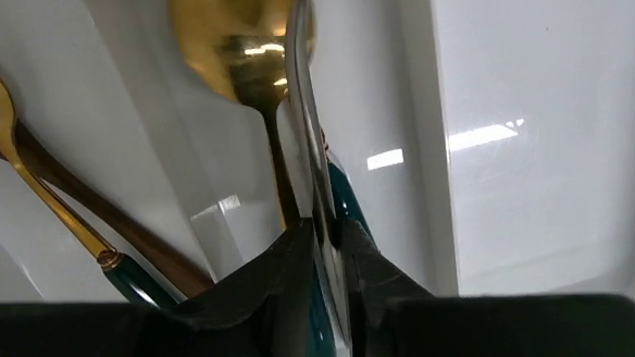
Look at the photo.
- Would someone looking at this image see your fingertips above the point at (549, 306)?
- Yes.
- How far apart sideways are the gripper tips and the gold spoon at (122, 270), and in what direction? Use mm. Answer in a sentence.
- Lining my fingers up with the gold spoon at (122, 270) takes a sideways move of 71 mm to the left.
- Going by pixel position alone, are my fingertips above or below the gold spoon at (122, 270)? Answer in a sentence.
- In the image, the fingertips are above the gold spoon at (122, 270).
